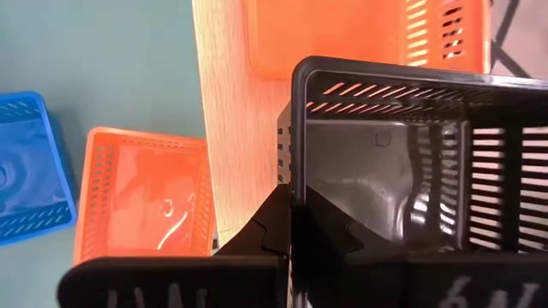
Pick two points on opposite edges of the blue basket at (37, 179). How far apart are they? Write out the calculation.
Physical size ≈ 12.2 cm
Edges: (38, 94), (38, 234)
Size in pixels = 234 - 94 = 140 px
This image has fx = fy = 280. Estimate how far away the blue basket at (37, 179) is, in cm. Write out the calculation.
Depth = focal length · physical size / size in pixels = 280 · 12.2 / 140 = 24.4 cm
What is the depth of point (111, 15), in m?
0.284
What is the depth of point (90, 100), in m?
0.282
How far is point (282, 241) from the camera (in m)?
0.065
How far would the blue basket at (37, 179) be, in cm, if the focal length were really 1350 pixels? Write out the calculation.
Depth = focal length · physical size / size in pixels = 1350 · 12.2 / 140 = 117.6 cm
